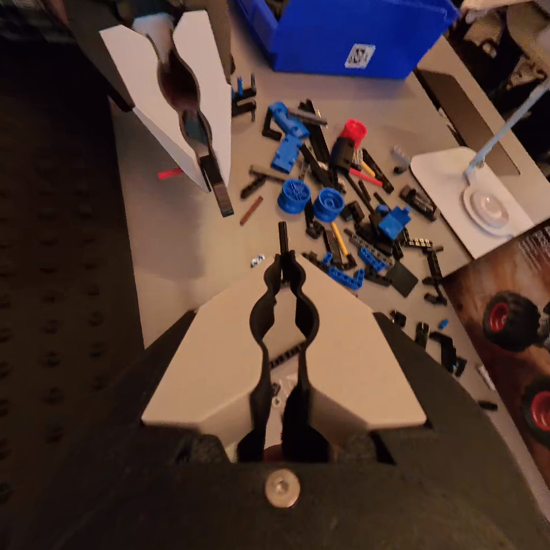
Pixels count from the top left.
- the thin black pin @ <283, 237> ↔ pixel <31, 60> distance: 311 mm.
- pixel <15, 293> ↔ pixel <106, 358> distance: 71 mm.
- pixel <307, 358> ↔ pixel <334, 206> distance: 266 mm.
